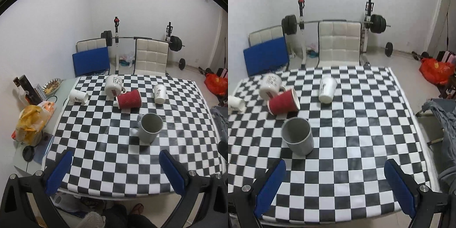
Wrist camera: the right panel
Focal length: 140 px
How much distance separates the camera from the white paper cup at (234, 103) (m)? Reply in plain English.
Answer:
It's 0.462 meters away.
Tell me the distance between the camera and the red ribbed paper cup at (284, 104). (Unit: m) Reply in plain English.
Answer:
It's roughly 0.455 meters from the lens.
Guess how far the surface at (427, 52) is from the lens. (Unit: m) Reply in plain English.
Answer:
2.223 meters or so.
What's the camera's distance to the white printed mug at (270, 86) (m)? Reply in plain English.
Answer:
Maybe 0.489 meters.
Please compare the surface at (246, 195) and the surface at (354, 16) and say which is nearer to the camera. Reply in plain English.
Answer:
It looks like the surface at (246, 195) is nearer.
